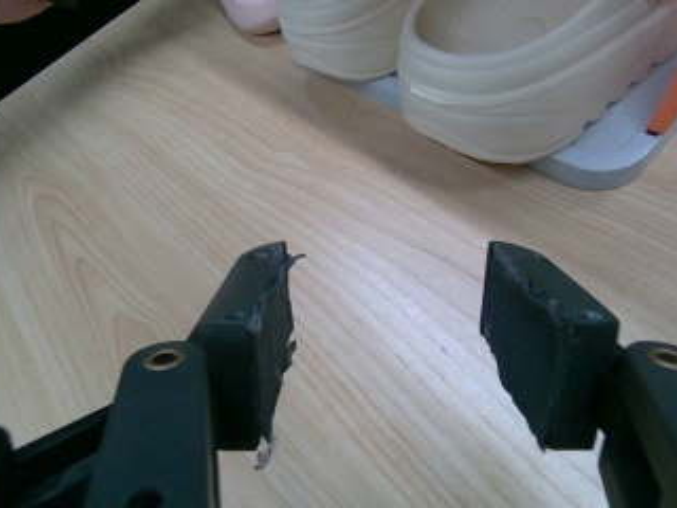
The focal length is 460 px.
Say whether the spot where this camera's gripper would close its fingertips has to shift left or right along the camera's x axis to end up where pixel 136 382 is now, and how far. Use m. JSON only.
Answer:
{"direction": "left", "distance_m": 0.040}

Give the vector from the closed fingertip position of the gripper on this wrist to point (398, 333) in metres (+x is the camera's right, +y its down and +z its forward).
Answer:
(0.013, 0.026, 0.078)

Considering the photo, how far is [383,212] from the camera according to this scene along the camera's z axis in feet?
0.74

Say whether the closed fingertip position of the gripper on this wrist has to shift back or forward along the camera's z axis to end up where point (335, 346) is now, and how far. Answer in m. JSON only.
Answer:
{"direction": "forward", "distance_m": 0.084}

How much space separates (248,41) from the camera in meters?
0.35

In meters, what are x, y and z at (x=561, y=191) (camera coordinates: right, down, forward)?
(0.100, -0.028, 0.203)

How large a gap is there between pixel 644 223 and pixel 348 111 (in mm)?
168

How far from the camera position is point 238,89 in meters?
0.32

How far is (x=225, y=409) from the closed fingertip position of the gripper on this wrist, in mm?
52

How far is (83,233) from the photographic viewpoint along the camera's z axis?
0.29 metres

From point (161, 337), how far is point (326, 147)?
0.442 feet

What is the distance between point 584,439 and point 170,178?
0.27m

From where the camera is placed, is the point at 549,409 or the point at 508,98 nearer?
the point at 549,409

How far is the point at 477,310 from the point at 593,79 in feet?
0.34

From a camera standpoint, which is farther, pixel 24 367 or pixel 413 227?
pixel 24 367

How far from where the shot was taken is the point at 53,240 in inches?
11.58

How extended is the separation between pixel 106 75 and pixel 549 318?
428 millimetres

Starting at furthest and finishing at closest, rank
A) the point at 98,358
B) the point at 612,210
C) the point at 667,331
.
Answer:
the point at 98,358, the point at 612,210, the point at 667,331

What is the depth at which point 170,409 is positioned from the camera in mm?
59

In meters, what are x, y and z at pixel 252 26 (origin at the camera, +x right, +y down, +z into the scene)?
(-0.063, -0.169, 0.342)

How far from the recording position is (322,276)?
8.55 inches

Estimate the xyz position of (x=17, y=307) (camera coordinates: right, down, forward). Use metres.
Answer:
(-0.186, 0.031, 0.270)

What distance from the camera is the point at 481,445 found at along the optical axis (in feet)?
0.52

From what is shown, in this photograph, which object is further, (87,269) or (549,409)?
(87,269)

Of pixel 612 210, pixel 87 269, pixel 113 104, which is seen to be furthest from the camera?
pixel 113 104

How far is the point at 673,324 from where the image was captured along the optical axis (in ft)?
0.53

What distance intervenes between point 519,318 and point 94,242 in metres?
0.27
